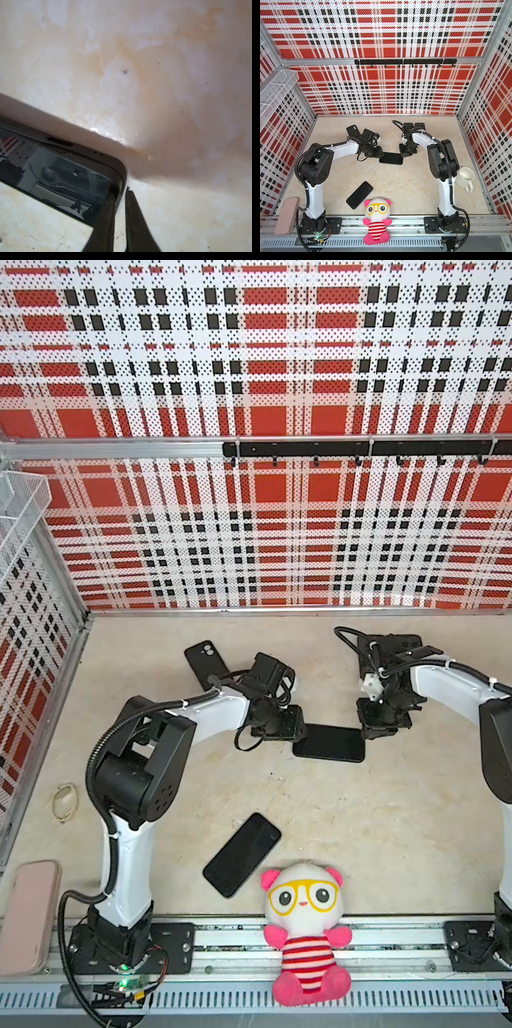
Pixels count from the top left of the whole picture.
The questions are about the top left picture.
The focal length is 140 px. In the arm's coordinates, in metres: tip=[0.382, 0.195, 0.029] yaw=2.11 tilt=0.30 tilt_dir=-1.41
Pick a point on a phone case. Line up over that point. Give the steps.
Phone case: at (84, 155)
Where the gripper would land: (123, 189)
Gap right in the image ≈ -0.026 m
Gap up in the image ≈ 0.026 m
Image right, in the arm's axes = (cos(yaw), sin(yaw)) = (cos(2.11), sin(2.11)) = (-0.513, 0.858)
Image up, in the arm's axes = (-sin(yaw), cos(yaw)) = (-0.858, -0.513)
Move = gap right * image right + gap up * image up = -0.026 * (-0.513, 0.858) + 0.026 * (-0.858, -0.513) = (-0.009, -0.036) m
Goal = tip + move = (0.382, 0.195) + (-0.009, -0.036) = (0.373, 0.159) m
Length of the move = sqrt((-0.009)^2 + (-0.036)^2) = 0.037 m
Lined up before moving (within 0.02 m)? 0.037 >= 0.02, so no
